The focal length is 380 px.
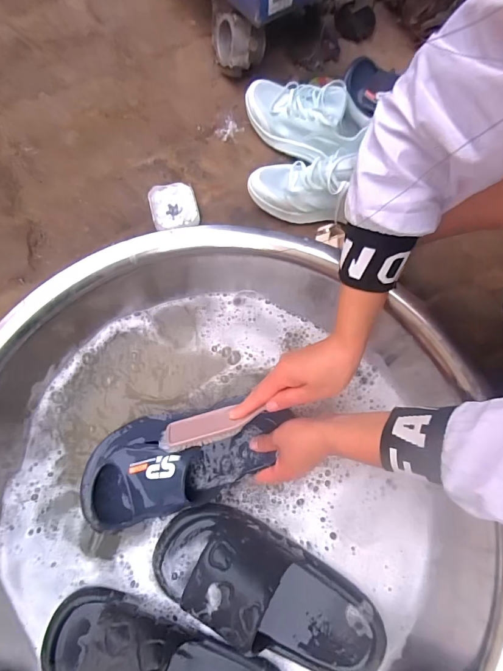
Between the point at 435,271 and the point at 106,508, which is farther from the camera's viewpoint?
the point at 435,271

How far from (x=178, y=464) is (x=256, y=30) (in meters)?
0.70

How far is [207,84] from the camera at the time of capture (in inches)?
28.70

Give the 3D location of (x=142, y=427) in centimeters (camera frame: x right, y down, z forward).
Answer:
(-13.9, 11.7, 48.6)

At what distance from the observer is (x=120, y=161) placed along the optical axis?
2.227 feet

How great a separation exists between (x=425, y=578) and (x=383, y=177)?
45.8 centimetres

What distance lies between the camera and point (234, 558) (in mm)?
408

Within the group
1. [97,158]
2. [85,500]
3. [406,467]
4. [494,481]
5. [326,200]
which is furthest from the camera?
[97,158]

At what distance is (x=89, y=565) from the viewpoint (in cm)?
43.5

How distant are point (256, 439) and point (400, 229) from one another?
0.31m

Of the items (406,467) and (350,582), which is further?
(350,582)

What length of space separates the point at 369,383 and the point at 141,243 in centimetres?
35.3

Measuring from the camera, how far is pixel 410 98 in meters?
0.30

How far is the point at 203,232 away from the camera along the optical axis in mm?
473

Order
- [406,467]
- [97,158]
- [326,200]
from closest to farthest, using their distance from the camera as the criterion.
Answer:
[406,467]
[326,200]
[97,158]

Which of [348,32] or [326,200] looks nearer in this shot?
[326,200]

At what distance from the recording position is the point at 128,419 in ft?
1.65

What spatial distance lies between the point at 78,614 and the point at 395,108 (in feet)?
1.89

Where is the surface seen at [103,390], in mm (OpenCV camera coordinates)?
(-198, 74, 511)

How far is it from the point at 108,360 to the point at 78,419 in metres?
0.09

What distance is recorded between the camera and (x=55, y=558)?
443 millimetres

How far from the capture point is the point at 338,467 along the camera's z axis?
483 millimetres

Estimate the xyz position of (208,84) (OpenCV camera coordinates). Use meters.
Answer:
(-0.082, -0.478, 0.729)
